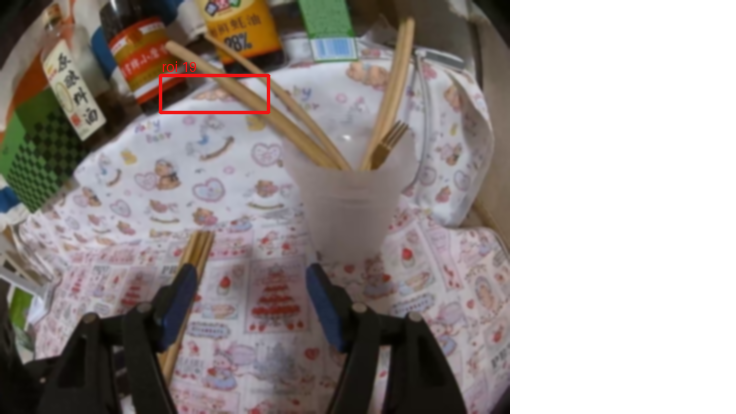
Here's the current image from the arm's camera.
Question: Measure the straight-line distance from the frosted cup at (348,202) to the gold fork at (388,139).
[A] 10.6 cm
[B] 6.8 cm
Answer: B

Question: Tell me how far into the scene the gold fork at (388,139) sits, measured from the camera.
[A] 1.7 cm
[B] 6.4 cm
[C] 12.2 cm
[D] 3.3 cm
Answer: C

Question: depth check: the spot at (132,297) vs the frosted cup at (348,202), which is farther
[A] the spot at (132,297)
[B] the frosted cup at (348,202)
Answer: A

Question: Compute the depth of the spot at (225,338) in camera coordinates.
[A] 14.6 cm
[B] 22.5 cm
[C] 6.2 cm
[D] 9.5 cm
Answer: A

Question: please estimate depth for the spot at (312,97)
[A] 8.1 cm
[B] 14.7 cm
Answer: B

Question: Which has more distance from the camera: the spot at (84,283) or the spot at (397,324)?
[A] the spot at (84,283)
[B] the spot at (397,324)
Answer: A

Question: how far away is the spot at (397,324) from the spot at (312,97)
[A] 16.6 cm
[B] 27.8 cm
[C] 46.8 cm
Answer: A

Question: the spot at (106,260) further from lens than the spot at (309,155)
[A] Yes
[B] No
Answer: A

